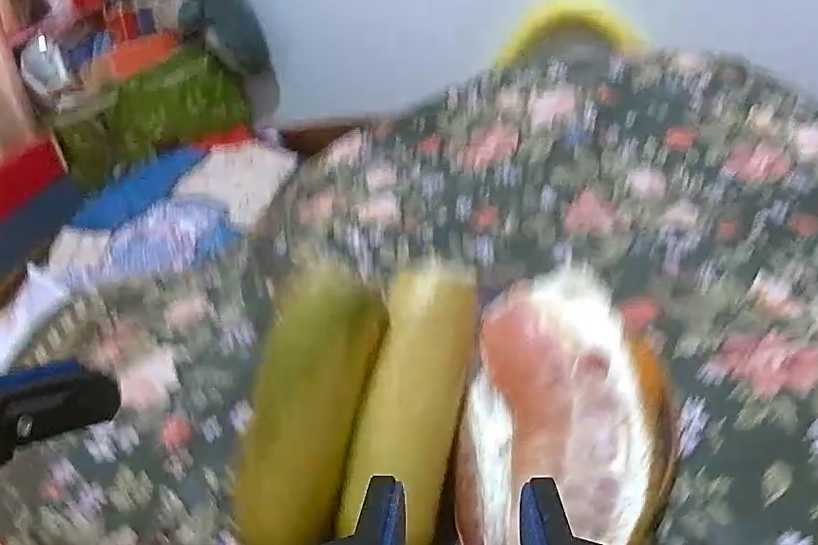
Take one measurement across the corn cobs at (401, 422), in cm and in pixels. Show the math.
True size ≈ 3.5 cm
Edges: (358, 413), (456, 434)
Size in the image = √((456 - 358)² + (434 - 413)²) = 100 px
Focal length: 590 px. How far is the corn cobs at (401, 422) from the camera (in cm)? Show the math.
Distance = focal length · true size / size in the image = 590 · 3.5 / 100 = 20.6 cm
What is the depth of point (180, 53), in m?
1.351
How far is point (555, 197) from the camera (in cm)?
45.5
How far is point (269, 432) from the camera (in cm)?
18.8
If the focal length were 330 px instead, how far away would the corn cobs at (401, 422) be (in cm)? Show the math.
Distance = focal length · true size / size in the image = 330 · 3.5 / 100 = 11.6 cm
